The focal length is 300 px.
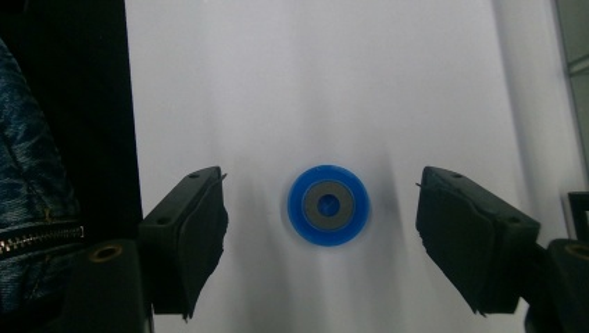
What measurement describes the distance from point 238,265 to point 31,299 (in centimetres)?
11.8

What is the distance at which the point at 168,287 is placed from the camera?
67mm

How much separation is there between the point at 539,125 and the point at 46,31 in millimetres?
299

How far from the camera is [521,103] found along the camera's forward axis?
0.382 feet

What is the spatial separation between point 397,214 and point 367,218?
1.2 cm

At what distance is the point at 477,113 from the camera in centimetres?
11.7

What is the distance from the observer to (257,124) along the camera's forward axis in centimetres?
11.9

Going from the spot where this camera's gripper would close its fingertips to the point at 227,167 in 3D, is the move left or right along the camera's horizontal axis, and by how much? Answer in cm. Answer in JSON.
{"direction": "left", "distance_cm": 3.5}

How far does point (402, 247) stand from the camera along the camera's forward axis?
0.377 ft

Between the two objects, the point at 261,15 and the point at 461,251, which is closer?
the point at 461,251

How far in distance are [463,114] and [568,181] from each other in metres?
0.05

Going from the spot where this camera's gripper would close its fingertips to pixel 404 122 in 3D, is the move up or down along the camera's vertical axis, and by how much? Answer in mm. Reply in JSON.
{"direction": "up", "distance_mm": 23}

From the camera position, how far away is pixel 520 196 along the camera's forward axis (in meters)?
0.12

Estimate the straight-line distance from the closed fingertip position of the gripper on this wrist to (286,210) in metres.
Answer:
0.02

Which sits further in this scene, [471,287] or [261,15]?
[261,15]

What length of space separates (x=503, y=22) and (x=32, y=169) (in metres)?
0.24

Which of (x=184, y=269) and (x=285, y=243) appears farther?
(x=285, y=243)

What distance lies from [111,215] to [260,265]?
133 mm

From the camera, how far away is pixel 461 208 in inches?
2.85

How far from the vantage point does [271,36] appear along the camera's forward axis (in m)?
0.12

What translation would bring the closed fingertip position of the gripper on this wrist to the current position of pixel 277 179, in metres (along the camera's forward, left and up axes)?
(0.005, 0.015, 0.001)

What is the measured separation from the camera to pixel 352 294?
11.5 cm

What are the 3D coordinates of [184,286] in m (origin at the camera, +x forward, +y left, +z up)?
(0.068, 0.025, -0.027)

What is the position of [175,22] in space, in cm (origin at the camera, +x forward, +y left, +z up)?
(12.2, 4.8, 5.8)

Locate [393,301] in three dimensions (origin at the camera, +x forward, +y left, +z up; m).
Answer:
(0.114, -0.038, -0.052)
